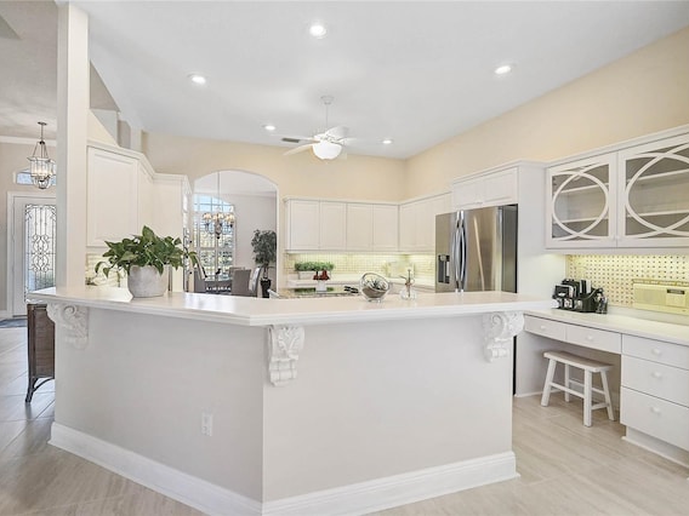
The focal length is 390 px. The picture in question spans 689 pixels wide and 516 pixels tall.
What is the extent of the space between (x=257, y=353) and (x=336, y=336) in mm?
410

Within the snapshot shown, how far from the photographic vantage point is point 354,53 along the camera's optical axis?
3425mm

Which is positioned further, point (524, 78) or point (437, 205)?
point (437, 205)

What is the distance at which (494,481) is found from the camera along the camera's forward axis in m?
2.33

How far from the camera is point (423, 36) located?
3177mm

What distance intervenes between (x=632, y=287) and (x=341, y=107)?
3497 mm

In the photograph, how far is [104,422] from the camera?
2386 millimetres

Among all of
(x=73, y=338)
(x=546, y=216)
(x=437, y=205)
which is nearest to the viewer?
(x=73, y=338)

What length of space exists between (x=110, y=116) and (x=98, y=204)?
2392 mm

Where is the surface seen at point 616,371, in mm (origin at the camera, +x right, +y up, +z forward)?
(2436, -1018, 3576)

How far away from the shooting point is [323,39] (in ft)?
10.5

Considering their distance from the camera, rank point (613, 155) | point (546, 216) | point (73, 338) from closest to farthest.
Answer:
1. point (73, 338)
2. point (613, 155)
3. point (546, 216)

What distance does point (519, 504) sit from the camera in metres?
2.14

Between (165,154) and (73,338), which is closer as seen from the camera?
(73,338)

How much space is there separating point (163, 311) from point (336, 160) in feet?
16.9

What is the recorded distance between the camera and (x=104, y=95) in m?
4.18

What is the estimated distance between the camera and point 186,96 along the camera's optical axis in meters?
4.32

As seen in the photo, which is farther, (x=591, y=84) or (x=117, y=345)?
(x=591, y=84)

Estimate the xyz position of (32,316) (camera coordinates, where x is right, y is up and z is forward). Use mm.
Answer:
(-2721, -511, 3232)

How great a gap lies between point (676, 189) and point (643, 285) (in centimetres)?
84

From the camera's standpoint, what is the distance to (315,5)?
2.78 m

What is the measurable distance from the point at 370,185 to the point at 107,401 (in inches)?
213

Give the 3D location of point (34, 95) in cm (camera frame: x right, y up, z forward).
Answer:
(-398, 209, 476)
